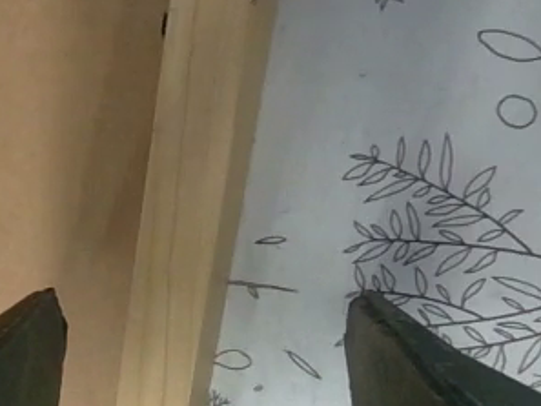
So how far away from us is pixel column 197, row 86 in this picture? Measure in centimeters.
Pixel column 197, row 86 sits about 14.2 centimeters away.

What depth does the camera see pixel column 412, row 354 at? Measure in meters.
Estimated at 0.108 meters.

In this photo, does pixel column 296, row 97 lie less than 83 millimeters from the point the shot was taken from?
No

